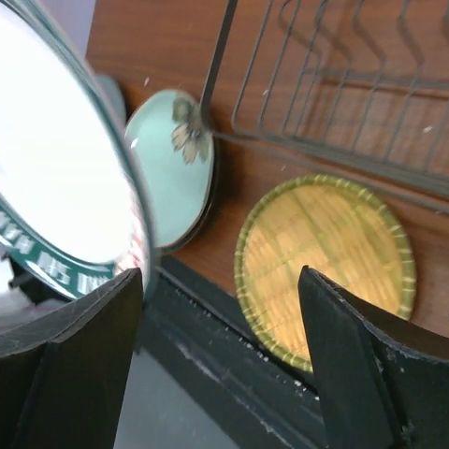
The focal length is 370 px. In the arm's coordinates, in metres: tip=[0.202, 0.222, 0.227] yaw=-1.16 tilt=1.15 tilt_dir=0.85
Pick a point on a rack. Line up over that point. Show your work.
Rack: at (386, 93)
Where the gripper would land: (392, 268)
Gap right in the image ≈ -0.002 m
Gap up in the image ≈ 0.149 m
Image right, in the arm's axes = (cos(yaw), sin(yaw)) = (cos(-1.16), sin(-1.16)) = (0.399, -0.917)
Image up, in the arm's axes = (-sin(yaw), cos(yaw)) = (0.917, 0.399)
Move = gap right · image right + gap up · image up = -0.002 · (0.399, -0.917) + 0.149 · (0.917, 0.399) = (0.136, 0.061) m
Target = tip + move = (0.202, 0.222) + (0.136, 0.061) = (0.338, 0.283) m
Length of the move = √(0.136² + 0.061²) = 0.149 m
Lined up before moving (within 0.02 m)? 0.149 ≥ 0.02, so no
